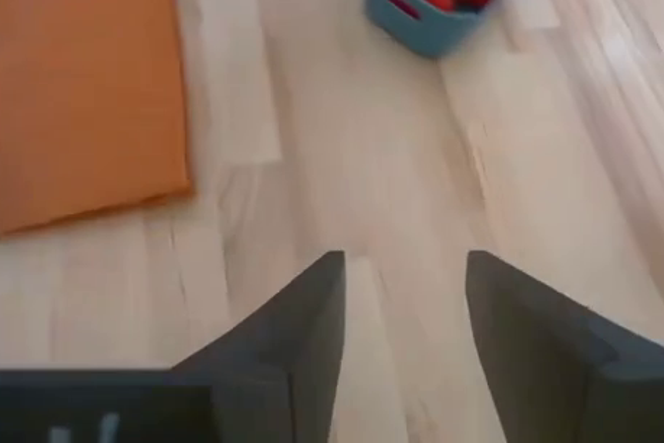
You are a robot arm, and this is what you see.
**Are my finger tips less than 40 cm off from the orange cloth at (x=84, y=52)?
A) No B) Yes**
B) Yes

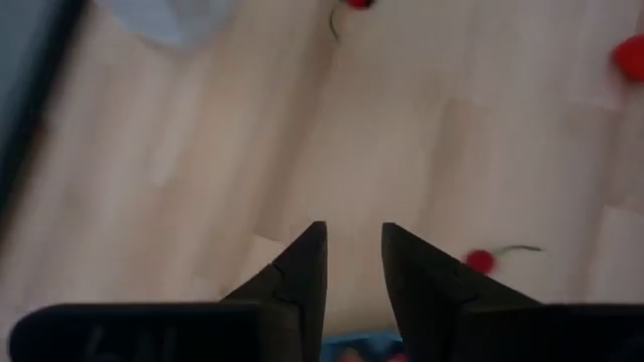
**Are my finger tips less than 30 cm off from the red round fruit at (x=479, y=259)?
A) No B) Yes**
B) Yes

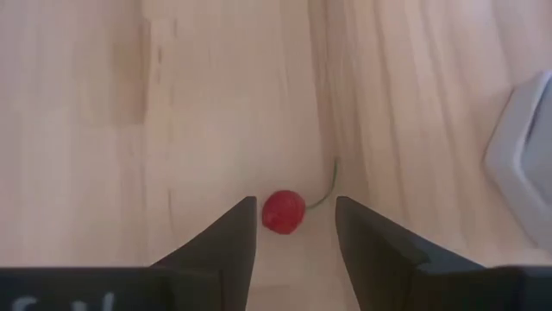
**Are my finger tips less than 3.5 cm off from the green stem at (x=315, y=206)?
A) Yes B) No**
B) No

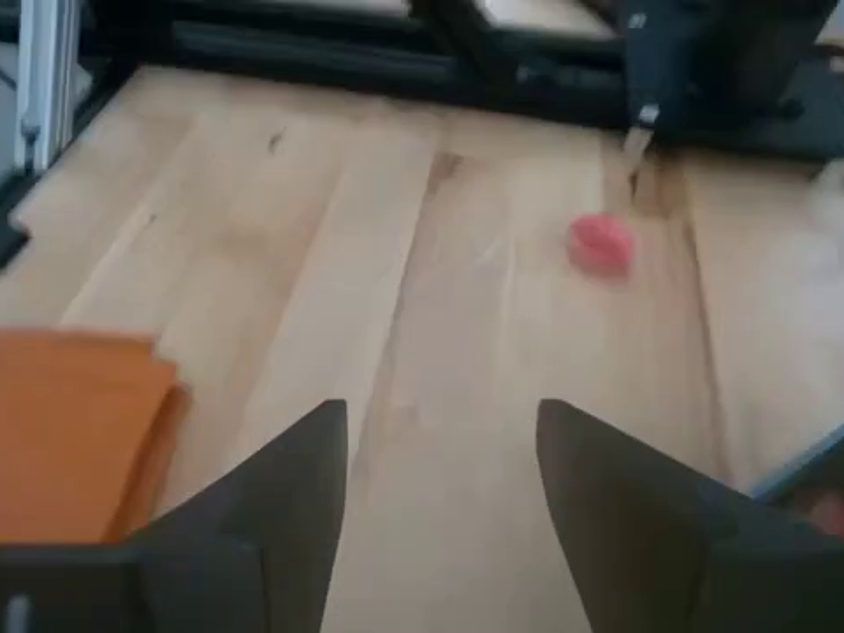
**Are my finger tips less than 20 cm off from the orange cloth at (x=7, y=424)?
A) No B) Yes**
B) Yes

